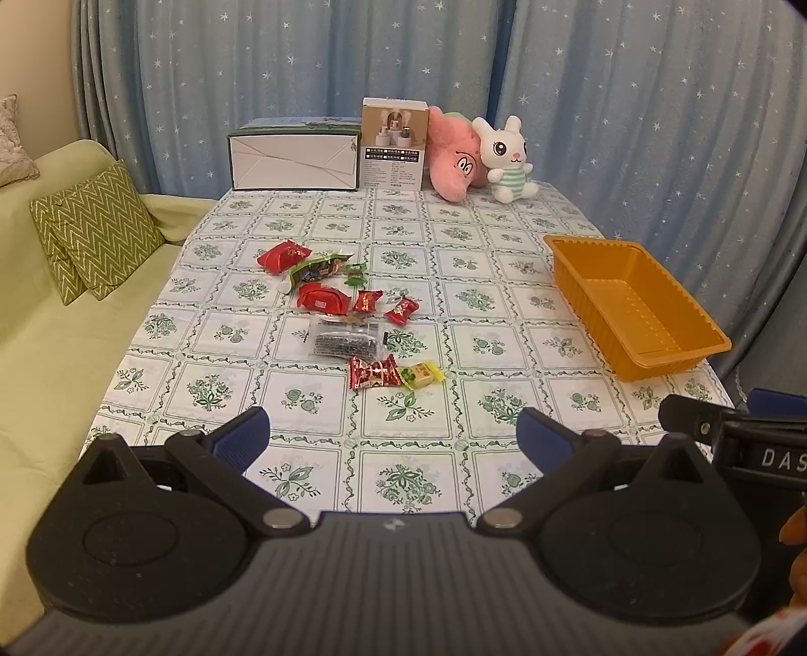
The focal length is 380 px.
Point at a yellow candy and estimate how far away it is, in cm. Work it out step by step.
Location: (423, 375)
Opposite edges: (401, 379), (442, 371)
Span in the image = √((442 − 401)² + (379 − 371)²) = 42 px
Physical span ≈ 4.5 cm
Depth = focal length × physical span / span in the image = 380 × 4.5 / 42 = 40.7 cm
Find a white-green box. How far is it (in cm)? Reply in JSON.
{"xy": [294, 157], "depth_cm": 69.3}
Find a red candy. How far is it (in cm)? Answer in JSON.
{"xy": [372, 372], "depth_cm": 37.6}
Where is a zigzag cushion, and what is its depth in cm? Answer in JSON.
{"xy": [95, 237], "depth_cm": 90.4}
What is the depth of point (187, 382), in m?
0.357
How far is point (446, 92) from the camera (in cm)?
82.4
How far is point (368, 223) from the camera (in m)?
0.638
